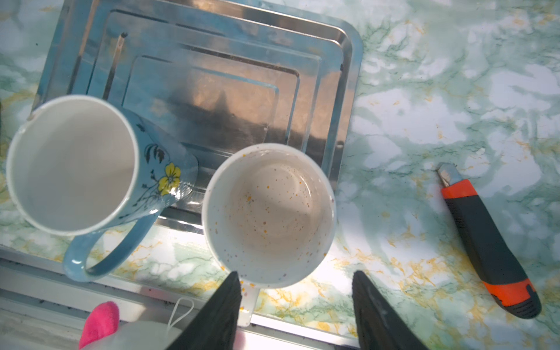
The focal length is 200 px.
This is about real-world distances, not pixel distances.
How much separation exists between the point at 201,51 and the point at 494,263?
39.0 cm

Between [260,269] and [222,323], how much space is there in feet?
0.229

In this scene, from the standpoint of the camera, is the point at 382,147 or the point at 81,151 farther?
the point at 382,147

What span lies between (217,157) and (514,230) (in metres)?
0.350

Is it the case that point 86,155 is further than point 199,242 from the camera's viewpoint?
No

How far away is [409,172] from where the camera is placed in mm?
227

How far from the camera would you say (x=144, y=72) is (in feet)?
0.759

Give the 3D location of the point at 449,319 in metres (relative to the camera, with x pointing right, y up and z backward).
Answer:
(0.171, -0.157, -0.219)

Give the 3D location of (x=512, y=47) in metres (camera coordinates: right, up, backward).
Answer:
(0.264, 0.140, -0.237)

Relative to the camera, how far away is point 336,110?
22.8cm

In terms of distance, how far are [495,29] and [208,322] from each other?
38.3 cm

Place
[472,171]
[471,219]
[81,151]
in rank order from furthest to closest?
[472,171], [471,219], [81,151]

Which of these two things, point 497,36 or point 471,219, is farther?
point 497,36

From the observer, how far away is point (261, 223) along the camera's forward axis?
0.215m

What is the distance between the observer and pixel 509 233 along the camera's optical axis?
0.734 feet

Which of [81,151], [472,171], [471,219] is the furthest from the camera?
[472,171]

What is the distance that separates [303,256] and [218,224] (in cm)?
6.6

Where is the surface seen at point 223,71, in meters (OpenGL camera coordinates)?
(-0.085, 0.110, -0.232)

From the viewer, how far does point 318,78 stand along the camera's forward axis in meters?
0.232

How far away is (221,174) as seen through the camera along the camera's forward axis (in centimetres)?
12.9

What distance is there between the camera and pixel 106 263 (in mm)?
156

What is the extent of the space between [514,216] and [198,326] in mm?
325

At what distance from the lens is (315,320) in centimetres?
21.8
